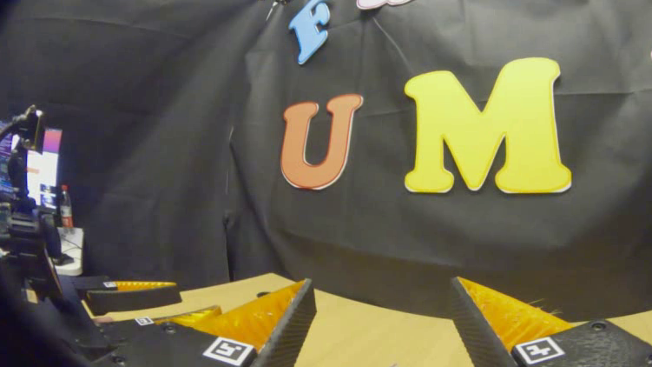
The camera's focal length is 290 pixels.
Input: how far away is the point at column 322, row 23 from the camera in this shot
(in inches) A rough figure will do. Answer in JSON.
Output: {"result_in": 35}
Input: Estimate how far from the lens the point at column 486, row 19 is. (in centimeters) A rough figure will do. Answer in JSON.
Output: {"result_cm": 47}
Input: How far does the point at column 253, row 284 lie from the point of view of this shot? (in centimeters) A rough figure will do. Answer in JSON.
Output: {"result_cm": 83}
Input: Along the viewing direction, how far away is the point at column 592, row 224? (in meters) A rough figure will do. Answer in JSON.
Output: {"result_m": 0.32}
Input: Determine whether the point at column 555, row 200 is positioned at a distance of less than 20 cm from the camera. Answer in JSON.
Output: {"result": false}
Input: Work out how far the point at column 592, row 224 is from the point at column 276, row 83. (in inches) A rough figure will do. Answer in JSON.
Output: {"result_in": 43}
